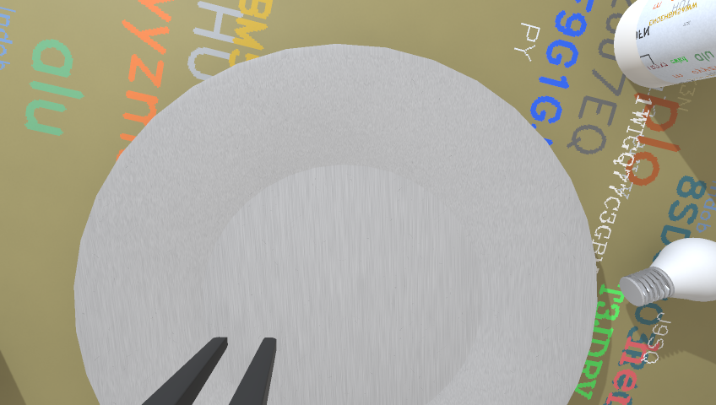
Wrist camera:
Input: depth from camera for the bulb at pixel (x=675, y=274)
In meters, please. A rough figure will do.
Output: about 0.19 m
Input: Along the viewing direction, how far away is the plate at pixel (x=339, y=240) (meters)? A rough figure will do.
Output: about 0.20 m
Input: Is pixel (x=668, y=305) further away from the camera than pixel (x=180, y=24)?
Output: yes
